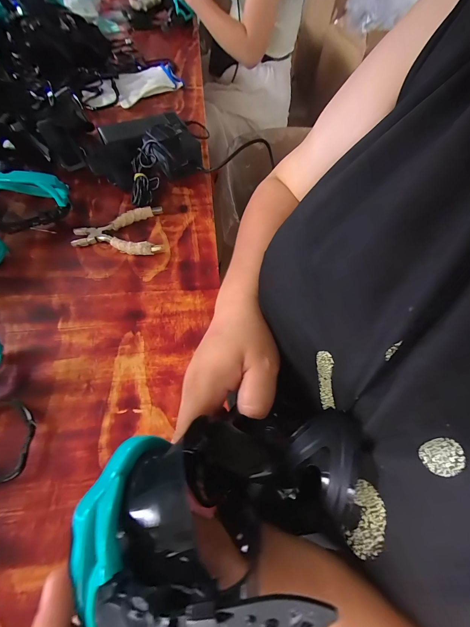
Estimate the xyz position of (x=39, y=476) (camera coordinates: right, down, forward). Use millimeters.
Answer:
(-179, 150, 246)

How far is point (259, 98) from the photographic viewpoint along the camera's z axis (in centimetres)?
94.5

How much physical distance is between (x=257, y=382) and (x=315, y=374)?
1.65 inches

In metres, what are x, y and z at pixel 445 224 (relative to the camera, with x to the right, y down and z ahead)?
(0.107, -0.045, 0.136)

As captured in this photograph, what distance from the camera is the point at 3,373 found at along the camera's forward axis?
11.61 inches

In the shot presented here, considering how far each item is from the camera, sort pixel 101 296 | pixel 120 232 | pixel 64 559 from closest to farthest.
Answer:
pixel 64 559
pixel 101 296
pixel 120 232

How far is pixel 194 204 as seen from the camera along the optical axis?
44.1 cm

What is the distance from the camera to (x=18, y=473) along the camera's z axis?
24.5 centimetres

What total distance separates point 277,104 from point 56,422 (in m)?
1.169

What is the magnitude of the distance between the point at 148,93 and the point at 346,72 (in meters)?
1.683

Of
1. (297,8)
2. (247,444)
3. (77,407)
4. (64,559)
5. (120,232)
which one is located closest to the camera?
(247,444)

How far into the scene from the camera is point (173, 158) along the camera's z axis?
43.5 centimetres

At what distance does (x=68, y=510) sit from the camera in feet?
0.768

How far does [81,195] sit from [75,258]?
5.50 inches

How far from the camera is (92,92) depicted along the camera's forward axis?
606 millimetres

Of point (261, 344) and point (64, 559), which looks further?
point (64, 559)

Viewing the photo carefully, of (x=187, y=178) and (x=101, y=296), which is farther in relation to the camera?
(x=187, y=178)

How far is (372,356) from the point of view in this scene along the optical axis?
0.153 m

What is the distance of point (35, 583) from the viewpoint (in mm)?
210

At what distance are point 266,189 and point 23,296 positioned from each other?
33.1 cm

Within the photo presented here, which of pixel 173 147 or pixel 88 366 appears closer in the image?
pixel 88 366

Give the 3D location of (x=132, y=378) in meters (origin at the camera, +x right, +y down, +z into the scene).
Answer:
(-0.113, 0.072, 0.294)

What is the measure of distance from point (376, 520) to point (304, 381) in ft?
0.282
